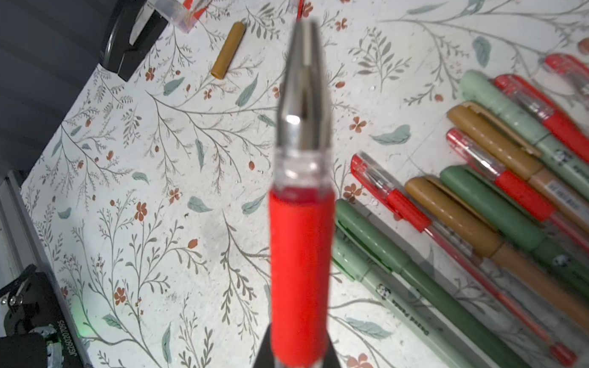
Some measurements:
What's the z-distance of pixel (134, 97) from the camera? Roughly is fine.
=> 0.35 metres.
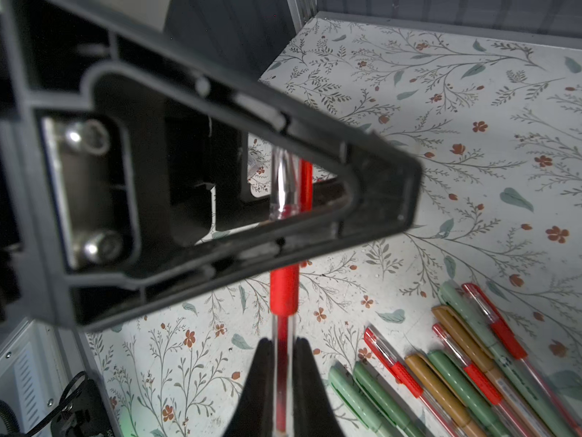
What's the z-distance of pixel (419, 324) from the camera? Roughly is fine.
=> 0.25 metres.
